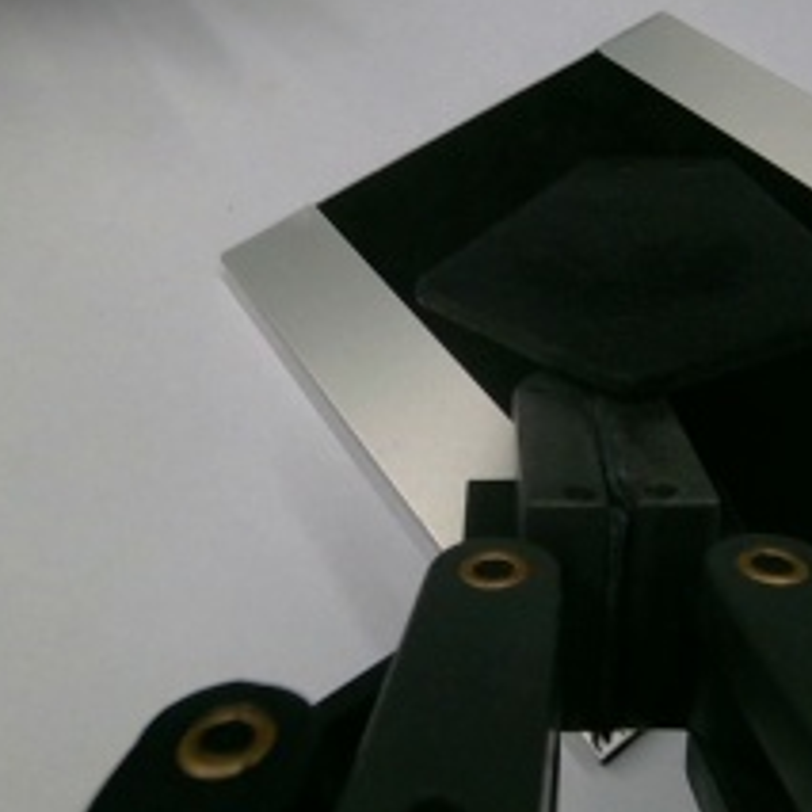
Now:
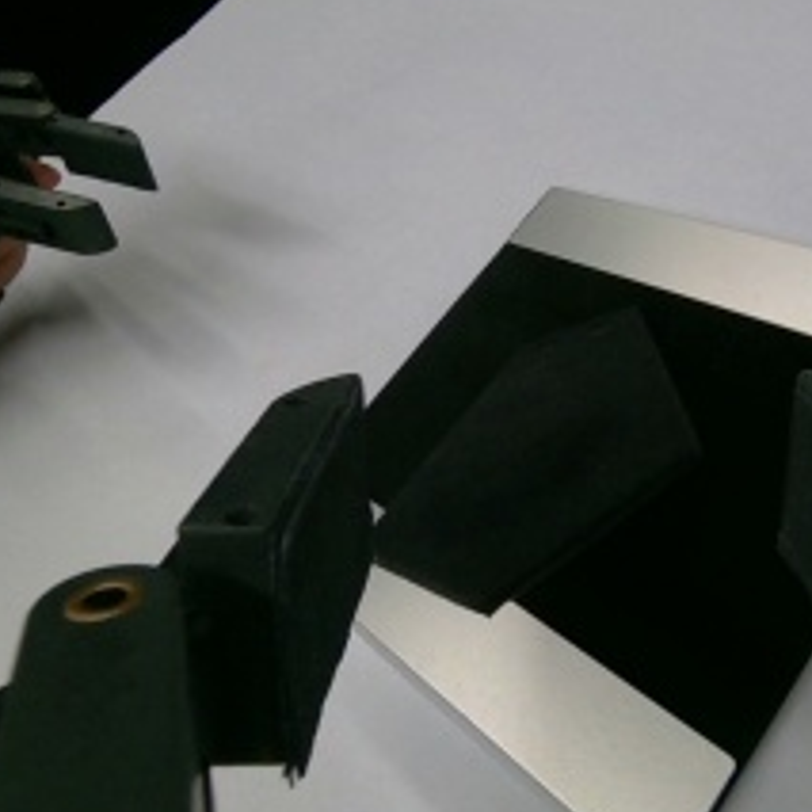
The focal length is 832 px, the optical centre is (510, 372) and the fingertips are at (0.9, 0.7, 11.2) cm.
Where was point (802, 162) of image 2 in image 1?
out of view
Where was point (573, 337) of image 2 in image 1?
[658, 167]
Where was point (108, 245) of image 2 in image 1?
out of view
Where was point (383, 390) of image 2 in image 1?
[408, 155]
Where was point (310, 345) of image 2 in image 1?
[333, 80]
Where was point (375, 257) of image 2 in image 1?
[437, 15]
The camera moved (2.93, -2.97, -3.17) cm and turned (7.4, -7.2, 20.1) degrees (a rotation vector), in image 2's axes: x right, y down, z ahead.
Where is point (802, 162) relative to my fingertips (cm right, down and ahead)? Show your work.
In image 1: out of view, so can't triangulate
Depth by eye ≈ 26.5 cm
Right of the camera = (x - centre x) · depth / focal length = (802 - 510) · 26.5 / 832 = 9.3 cm
Down from the camera = (y - centre y) · depth / focal length = (162 - 372) · 26.5 / 832 = -6.7 cm
From the fingertips = (right, down, depth) - fingertips = (9.3, -6.7, 26.5) - (0.9, 0.7, 11.2) = (8.4, -7.4, 15.3) cm
If I closed now, would that point be between the fingertips? no
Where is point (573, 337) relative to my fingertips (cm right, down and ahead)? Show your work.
In image 1: (658, 167)
Lens distortion: small
Without the rotation = (658, 167) rotated by (-7.4, 7.2, -20.1) degrees = (699, 216)
Disparity in x = 699 - 573 = 126 px
Pixels from centre = 699 - 510 = 189 px
Depth = (focal length · move right - pixels from centre · move ahead) / disparity = (832 · 2.93 - 189 · (-3.17)) / 126 = (2437.76 - (-599.13)) / 126 = 3036.89 / 126 = 24.1 cm
Right of the camera = (x - centre x) · depth / focal length = (573 - 510) · 24.1 / 832 = 1.8 cm
Down from the camera = (y - centre y) · depth / focal length = (337 - 372) · 24.1 / 832 = -1.0 cm
From the fingertips = (right, down, depth) - fingertips = (1.8, -1.0, 24.1) - (0.9, 0.7, 11.2) = (0.9, -1.7, 12.9) cm
If I closed now, would that point be between the fingertips? no
